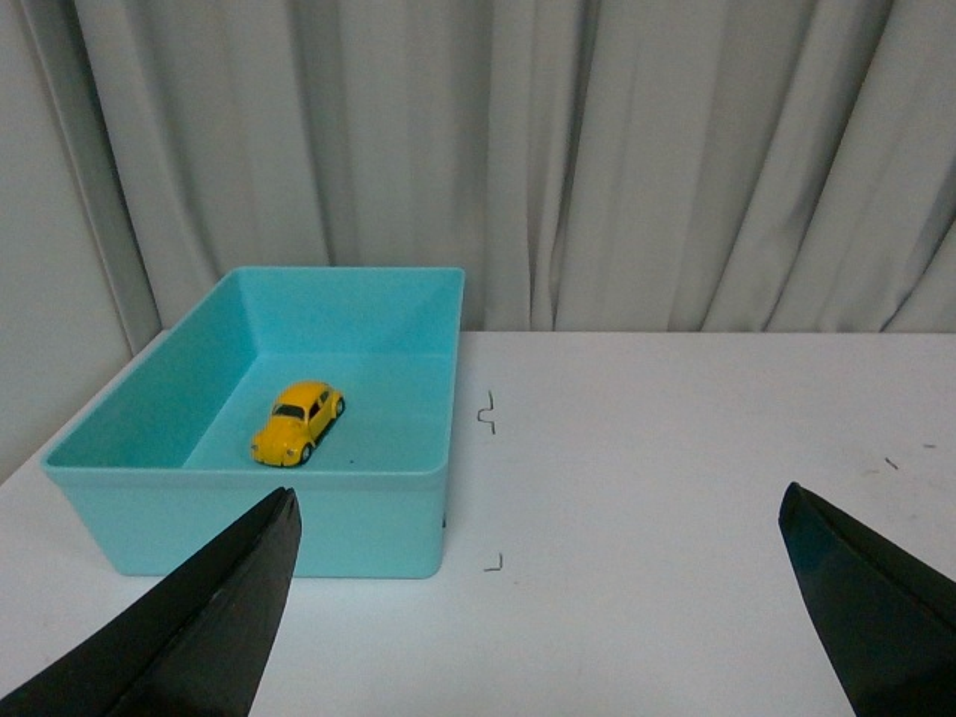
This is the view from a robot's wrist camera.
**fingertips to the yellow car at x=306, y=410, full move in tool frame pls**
14.6cm to the left, 20.1cm down and 32.2cm forward

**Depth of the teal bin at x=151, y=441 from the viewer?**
44.4cm

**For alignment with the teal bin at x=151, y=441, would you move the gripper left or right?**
left

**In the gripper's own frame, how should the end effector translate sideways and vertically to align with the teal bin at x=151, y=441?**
25.2cm to the left and 20.1cm down

